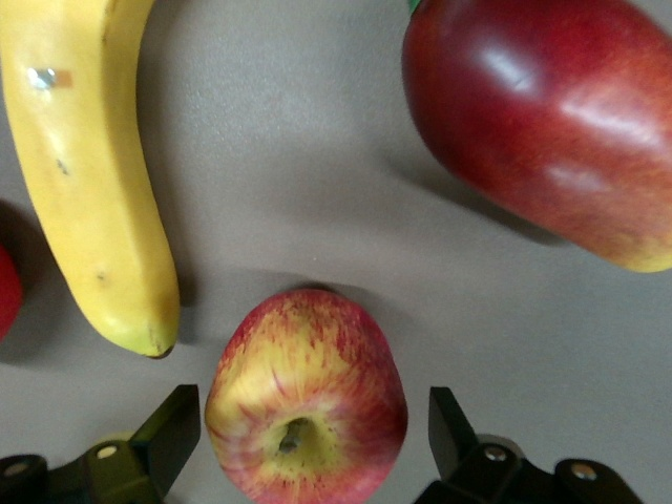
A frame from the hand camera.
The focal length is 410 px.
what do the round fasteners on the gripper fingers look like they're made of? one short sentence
They look like they're made of metal.
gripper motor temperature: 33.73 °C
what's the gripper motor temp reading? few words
33.73 °C
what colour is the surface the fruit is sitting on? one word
Grey
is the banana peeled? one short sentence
No, its skin is still on.
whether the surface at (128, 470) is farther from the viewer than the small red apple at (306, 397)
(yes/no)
No.
